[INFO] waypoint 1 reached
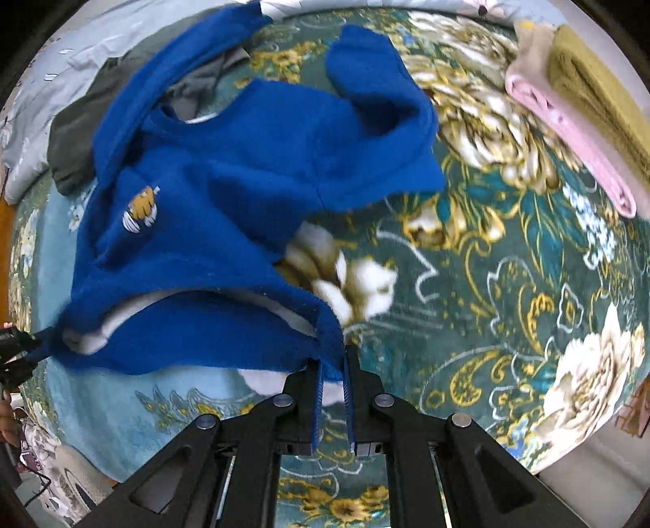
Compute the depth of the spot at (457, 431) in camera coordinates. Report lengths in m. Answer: Depth: 0.057 m.
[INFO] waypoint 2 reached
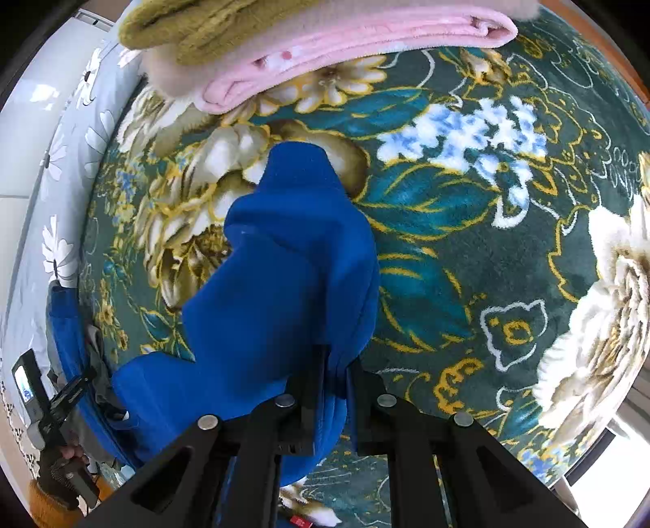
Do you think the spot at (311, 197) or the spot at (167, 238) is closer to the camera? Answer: That's the spot at (311, 197).
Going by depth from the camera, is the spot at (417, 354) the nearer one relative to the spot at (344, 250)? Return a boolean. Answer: False
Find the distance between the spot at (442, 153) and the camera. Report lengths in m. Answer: Around 0.138 m.
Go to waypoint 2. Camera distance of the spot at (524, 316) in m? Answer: Roughly 0.130 m.
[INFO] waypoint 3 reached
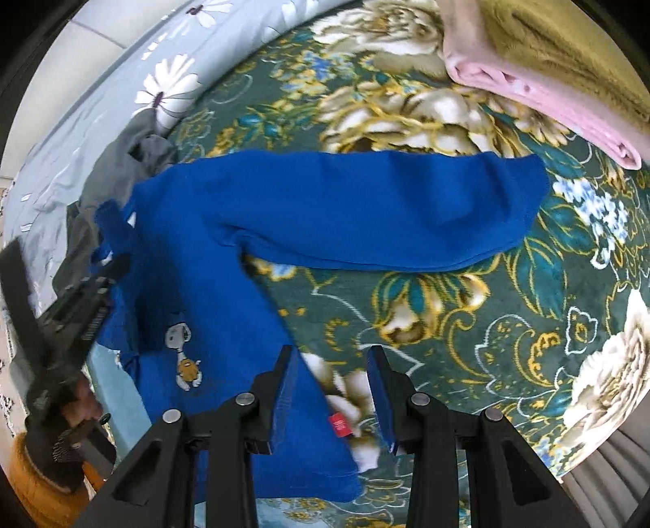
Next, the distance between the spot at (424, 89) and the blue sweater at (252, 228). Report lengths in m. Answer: Roughly 0.242 m.
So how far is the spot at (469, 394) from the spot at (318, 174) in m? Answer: About 0.250 m, straight-line.
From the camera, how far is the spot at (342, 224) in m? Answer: Roughly 0.209 m.
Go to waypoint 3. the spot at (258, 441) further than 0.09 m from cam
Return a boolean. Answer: False
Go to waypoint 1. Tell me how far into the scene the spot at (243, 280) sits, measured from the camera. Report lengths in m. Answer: It's about 0.164 m away.
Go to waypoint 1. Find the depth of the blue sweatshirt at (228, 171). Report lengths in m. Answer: That's 0.164 m.
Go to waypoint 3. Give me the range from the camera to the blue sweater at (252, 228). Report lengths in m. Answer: That's 0.226 m.
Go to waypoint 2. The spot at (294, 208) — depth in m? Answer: Looks like 0.133 m.
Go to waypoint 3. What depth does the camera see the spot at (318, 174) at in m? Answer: It's about 0.214 m away.
